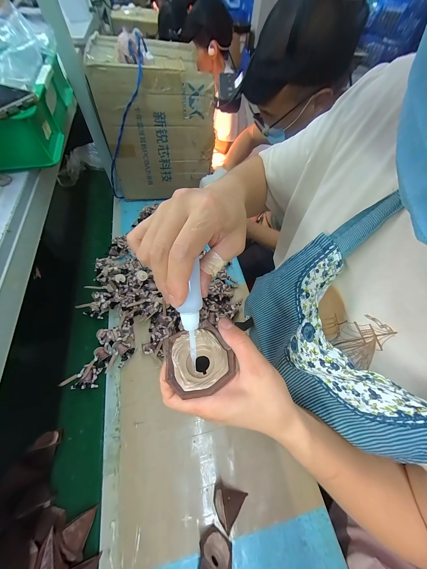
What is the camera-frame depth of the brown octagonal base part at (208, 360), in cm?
18.9
